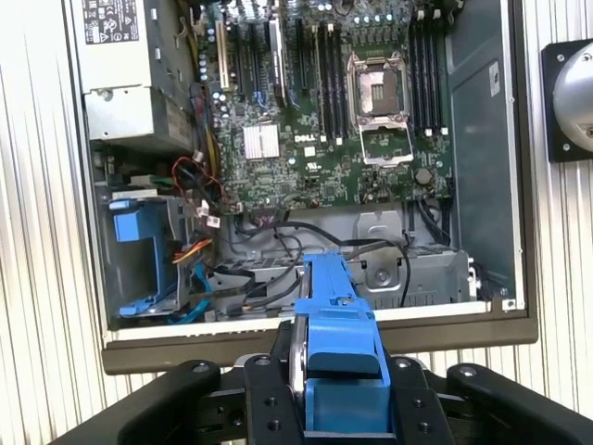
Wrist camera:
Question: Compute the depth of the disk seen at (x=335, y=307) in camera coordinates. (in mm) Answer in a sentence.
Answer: The image puts the disk seen at (x=335, y=307) at a depth of 127 mm.

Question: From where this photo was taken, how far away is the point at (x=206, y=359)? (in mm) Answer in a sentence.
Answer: The camera sees the point at (x=206, y=359) at a depth of 347 mm.

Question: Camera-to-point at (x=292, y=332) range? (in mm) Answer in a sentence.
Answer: Looking through the camera, the point at (x=292, y=332) is about 130 mm away.

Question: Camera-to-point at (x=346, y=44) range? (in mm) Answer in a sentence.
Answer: The camera's distance to the point at (x=346, y=44) comes out to 477 mm.

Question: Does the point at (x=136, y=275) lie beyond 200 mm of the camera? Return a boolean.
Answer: True

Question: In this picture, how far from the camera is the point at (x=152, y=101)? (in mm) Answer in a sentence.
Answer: Seen from the camera, the point at (x=152, y=101) lies at a depth of 345 mm.

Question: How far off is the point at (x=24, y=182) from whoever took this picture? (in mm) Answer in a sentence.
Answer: The point at (x=24, y=182) lies at roughly 517 mm from the camera.

